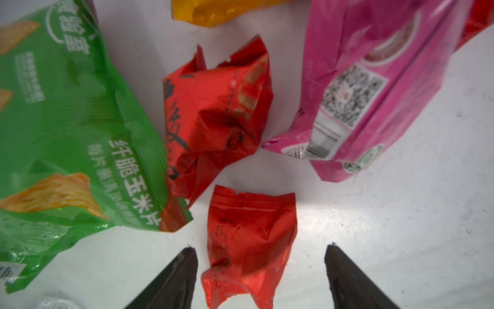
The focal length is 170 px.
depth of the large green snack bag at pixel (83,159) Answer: Roughly 7.7 centimetres
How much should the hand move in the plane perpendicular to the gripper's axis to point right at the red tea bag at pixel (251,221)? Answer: Left: 0.1 centimetres / up: 1.1 centimetres
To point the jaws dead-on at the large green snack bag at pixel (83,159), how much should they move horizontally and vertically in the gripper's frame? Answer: Left: 7.6 centimetres / up: 5.1 centimetres
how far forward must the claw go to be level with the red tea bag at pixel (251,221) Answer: Roughly 1.0 centimetres
